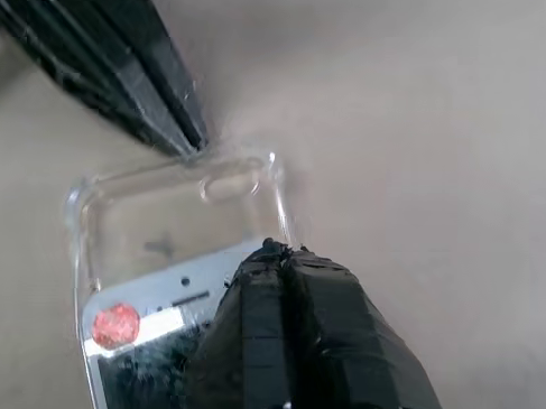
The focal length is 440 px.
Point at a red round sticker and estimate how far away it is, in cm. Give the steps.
Pixel: (116, 328)
Edges: (93, 333), (139, 319)
Apparent size = sqrt((139 - 93)^2 + (333 - 319)^2) = 48 px
Real size ≈ 1.1 cm
Distance = focal length * real size / apparent size = 440 * 1.1 / 48 = 10.1 cm
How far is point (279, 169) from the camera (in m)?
0.111
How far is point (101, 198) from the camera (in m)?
0.117
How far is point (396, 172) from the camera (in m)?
0.110
